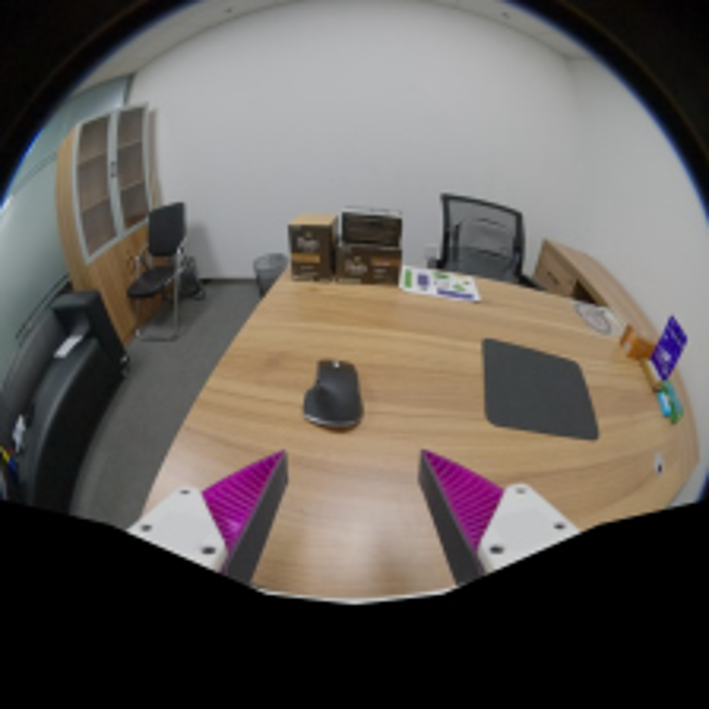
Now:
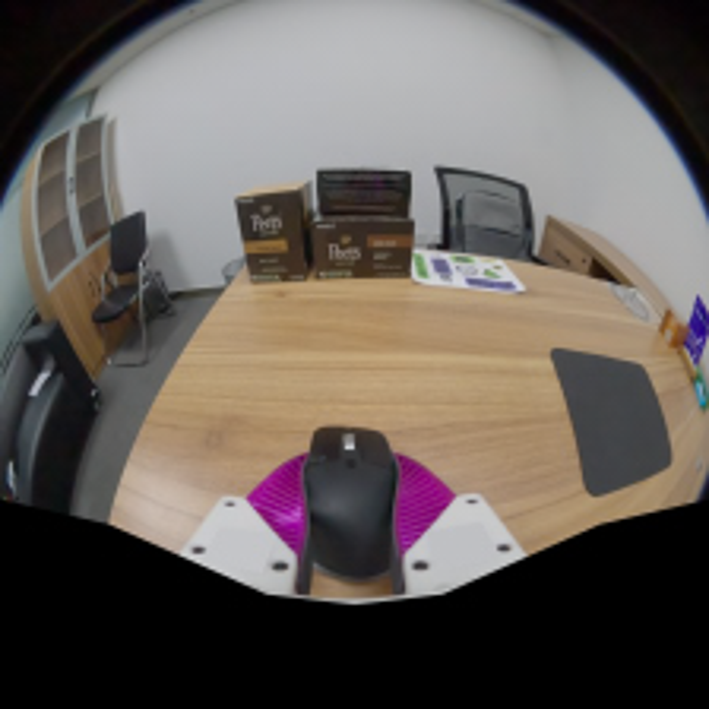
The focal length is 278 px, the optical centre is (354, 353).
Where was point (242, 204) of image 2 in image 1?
[292, 229]
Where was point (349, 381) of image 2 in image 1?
[350, 340]
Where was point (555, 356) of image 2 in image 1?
[485, 343]
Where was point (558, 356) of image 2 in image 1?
[488, 343]
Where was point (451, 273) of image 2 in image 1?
[428, 285]
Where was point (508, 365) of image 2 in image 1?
[446, 343]
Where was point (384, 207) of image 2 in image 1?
[383, 240]
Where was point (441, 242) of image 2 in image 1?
[440, 258]
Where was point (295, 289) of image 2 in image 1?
[323, 287]
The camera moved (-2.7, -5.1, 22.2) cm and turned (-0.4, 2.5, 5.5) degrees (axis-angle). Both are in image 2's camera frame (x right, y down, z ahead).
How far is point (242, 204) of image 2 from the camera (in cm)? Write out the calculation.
Same point in image 1: (292, 229)
Lens distortion: too large to triangulate
Depth by eye: about 32.3 cm
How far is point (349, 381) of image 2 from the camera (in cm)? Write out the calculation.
Same point in image 1: (350, 340)
Lens distortion: small
Corrected for the turn = (350, 340) rotated by (0.4, -2.5, -5.5) degrees = (337, 339)
Shift in y = 339 - 381 = -42 px
Pixels from centre = 339 - 353 = -14 px
Depth = (focal length * move down - pixels from centre * move ahead) / shift = (278 * (-5.1) - (-14) * 22.2) / (-42) = (-1417.8 - (-310.8)) / (-42) = -1107 / (-42) = 26.4 cm
